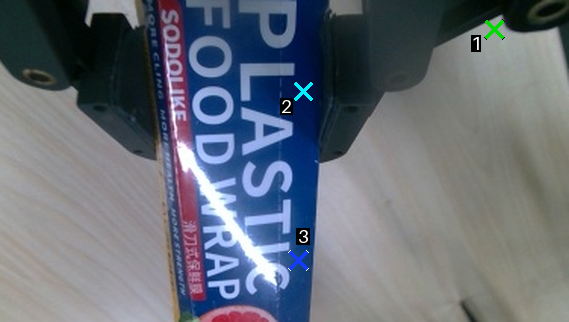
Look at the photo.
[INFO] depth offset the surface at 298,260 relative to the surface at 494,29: -0.12 meters
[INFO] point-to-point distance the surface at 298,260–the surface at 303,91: 0.05 meters
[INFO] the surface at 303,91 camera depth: 0.08 meters
